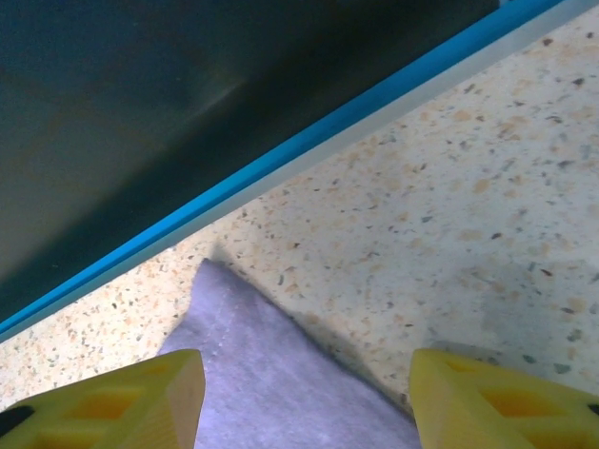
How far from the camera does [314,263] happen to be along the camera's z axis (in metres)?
0.119

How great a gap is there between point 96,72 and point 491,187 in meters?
0.109

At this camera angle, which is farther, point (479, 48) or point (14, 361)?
point (14, 361)

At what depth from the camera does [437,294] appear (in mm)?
99

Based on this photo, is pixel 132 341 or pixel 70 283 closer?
pixel 132 341

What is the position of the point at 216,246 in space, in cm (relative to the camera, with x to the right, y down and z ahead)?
(-3.2, 0.9, 14.2)

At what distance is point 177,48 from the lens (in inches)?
3.90

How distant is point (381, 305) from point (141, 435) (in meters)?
0.068

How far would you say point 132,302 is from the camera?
161mm

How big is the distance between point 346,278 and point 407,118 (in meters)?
0.052

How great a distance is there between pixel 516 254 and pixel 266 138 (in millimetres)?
92

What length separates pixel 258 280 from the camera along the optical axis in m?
0.129

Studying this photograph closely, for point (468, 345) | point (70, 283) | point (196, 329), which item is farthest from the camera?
point (70, 283)

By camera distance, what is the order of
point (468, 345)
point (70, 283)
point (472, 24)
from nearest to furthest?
point (468, 345) < point (472, 24) < point (70, 283)

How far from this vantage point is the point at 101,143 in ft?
0.403

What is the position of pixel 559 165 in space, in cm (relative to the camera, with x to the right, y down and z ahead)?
(6.3, -1.4, 9.0)

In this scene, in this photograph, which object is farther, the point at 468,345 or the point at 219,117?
the point at 219,117

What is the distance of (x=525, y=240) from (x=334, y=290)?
0.174 ft

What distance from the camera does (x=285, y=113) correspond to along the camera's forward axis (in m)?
0.133

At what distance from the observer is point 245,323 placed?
0.127m

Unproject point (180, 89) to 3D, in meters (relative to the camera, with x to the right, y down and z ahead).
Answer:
(-0.036, -0.040, 0.111)

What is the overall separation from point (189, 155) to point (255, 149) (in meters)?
0.025

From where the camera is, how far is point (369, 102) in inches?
4.89
